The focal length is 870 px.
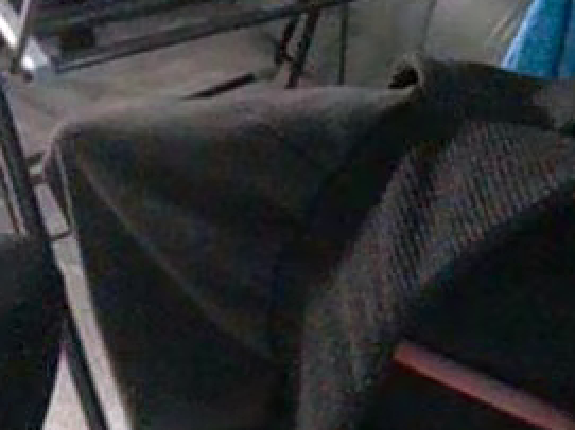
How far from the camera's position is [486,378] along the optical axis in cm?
18.5

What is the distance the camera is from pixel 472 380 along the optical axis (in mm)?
185

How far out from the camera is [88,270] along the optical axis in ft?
0.825

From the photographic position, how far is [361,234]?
0.587ft

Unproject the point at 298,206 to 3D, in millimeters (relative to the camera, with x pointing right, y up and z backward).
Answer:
(3, 2, -200)

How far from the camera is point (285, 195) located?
20.2 cm

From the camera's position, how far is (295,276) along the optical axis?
20.4cm

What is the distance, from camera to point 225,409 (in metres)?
0.244

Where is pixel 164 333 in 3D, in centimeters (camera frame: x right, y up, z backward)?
(-3.5, -3.4, -24.6)

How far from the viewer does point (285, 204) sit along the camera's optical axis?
0.202 m

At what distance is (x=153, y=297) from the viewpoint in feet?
0.794
